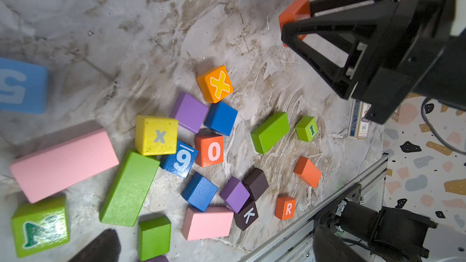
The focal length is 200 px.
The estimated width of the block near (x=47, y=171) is 3.0 centimetres.
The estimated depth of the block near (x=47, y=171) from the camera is 13.9 centimetres.
